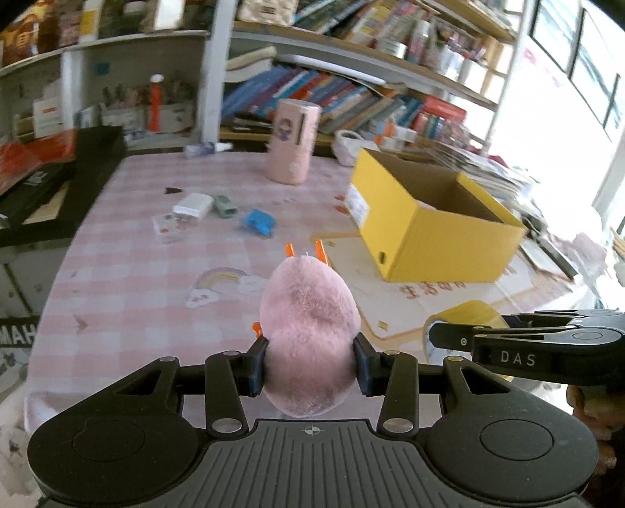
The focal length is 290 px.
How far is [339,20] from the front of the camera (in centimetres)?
56.6

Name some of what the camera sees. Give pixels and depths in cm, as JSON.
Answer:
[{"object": "pink plush toy", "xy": [309, 336], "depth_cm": 11.7}]

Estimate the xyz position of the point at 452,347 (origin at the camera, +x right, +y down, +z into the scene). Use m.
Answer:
(0.089, 0.050, 0.169)

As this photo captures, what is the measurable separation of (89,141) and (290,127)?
18.18 inches

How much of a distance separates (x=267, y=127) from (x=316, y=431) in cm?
76.7

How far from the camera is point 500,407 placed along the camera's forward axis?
5.8 centimetres

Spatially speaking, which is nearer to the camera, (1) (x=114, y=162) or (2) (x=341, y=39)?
(1) (x=114, y=162)

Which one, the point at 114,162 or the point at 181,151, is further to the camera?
the point at 181,151

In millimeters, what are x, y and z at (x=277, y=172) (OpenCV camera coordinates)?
(-72, -192, 550)

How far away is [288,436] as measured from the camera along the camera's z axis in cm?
5.7

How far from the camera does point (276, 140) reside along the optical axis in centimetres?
51.5

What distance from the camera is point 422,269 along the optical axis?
38.7 cm

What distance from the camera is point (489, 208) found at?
0.46 meters

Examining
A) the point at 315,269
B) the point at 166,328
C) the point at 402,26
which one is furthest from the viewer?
the point at 402,26

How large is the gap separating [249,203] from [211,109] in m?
0.31

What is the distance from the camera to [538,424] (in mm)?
48

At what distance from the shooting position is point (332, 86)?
702 millimetres

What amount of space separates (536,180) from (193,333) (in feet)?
6.23
